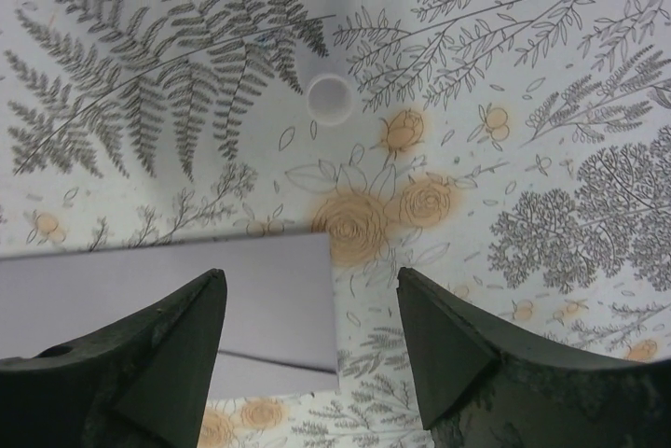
(1) How far is the envelope from the end of the gripper fingers? Report lengths in inches.
Solution: 7.0
